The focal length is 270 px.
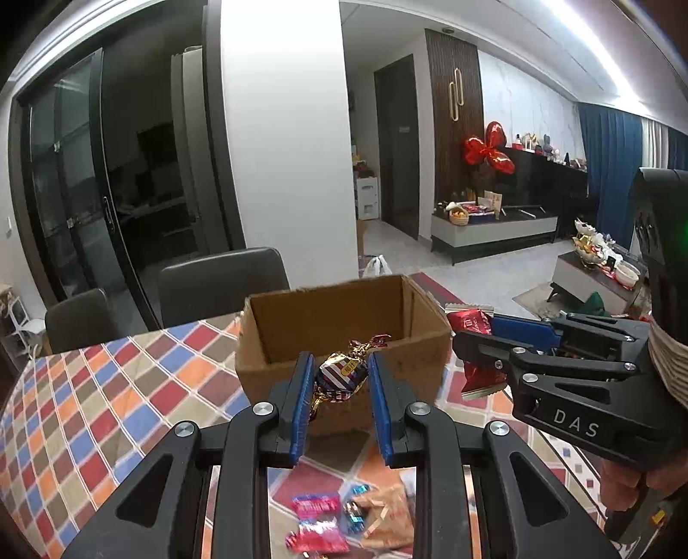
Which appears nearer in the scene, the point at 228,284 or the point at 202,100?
the point at 228,284

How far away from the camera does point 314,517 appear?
0.206m

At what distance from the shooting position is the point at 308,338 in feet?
1.314

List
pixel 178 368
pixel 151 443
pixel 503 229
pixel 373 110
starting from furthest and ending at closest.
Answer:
pixel 373 110 → pixel 503 229 → pixel 178 368 → pixel 151 443

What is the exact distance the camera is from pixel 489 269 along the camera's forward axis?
2.146m

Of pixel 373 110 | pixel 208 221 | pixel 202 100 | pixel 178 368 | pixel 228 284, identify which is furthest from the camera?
pixel 373 110

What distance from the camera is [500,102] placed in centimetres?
190.0

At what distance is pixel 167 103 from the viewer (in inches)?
39.40

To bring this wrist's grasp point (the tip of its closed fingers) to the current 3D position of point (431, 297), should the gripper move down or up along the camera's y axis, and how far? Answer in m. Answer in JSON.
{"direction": "up", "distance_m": 0.029}

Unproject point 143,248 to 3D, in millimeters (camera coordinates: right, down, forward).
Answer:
(-1411, -314, 1488)

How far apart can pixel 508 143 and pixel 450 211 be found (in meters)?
1.286

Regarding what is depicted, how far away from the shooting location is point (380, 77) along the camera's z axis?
95.75 inches

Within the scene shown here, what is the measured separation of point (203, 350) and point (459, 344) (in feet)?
1.626

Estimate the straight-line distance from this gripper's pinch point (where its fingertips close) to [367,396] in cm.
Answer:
17.1

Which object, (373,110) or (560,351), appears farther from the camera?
(373,110)

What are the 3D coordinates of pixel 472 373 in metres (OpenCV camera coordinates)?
(0.080, 0.049, 0.141)

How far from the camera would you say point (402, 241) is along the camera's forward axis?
2.839 meters

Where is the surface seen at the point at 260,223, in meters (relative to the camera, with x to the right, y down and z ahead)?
(-0.398, -0.341, 1.238)

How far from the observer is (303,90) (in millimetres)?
963

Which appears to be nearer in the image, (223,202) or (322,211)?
(223,202)

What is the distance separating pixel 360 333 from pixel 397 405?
336 millimetres

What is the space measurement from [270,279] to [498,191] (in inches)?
106.99

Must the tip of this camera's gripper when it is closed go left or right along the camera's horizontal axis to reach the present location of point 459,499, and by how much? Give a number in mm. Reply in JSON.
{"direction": "right", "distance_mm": 26}

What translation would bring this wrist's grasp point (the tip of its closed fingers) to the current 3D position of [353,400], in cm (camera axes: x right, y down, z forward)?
(1.4, 8.7, 14.9)

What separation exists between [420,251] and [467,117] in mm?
1472

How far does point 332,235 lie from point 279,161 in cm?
48.6

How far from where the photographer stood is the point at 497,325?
0.156 metres
